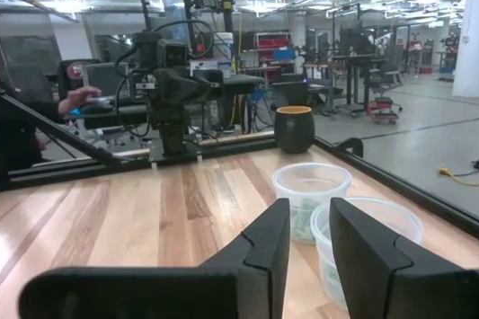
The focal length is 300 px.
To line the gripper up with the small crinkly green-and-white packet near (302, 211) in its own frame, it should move 0.015 m to the right and 0.141 m down.
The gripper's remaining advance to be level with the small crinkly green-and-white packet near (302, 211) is 0.237 m.
